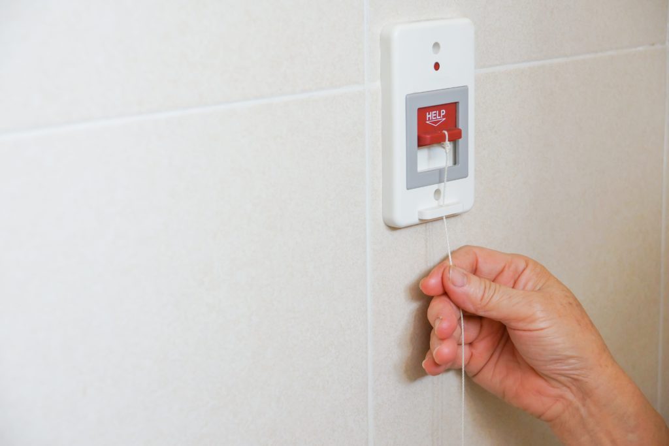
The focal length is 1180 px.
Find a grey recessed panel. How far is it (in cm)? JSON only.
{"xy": [460, 144], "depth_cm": 70.0}
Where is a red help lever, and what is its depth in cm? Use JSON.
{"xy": [438, 123], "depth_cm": 68.8}
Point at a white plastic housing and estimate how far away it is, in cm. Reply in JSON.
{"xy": [417, 79], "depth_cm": 67.1}
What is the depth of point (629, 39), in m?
0.817
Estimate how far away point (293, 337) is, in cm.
65.7
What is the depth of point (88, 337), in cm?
58.2
